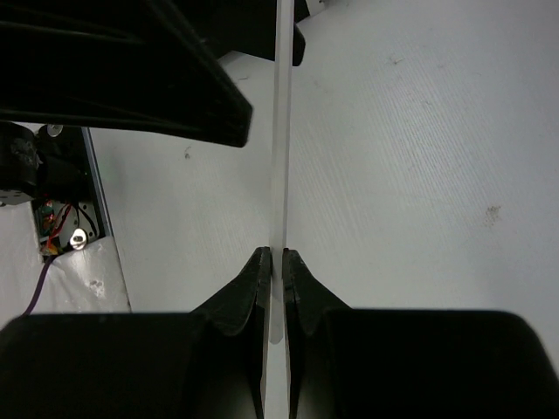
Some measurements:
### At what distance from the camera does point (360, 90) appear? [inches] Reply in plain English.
Roughly 15.4 inches from the viewpoint.

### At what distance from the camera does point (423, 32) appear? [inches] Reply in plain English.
Roughly 14.8 inches from the viewpoint.

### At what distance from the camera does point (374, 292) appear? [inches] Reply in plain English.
Roughly 14.3 inches from the viewpoint.

